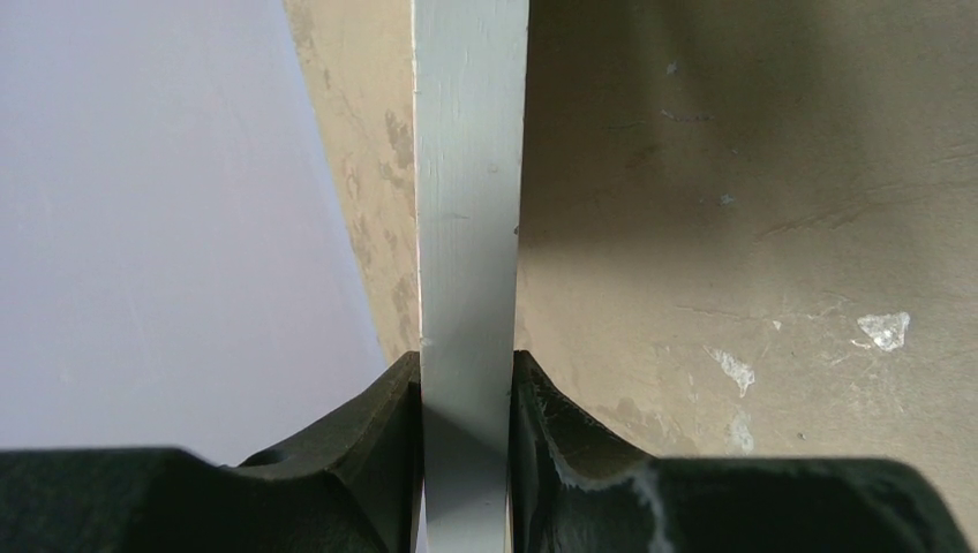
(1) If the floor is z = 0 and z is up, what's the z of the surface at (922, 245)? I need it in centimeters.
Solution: Its height is 0.0 cm.
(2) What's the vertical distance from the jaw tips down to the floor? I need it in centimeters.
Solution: The tips are 15.7 cm up.
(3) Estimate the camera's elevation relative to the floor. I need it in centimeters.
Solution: It's 23.3 cm up.
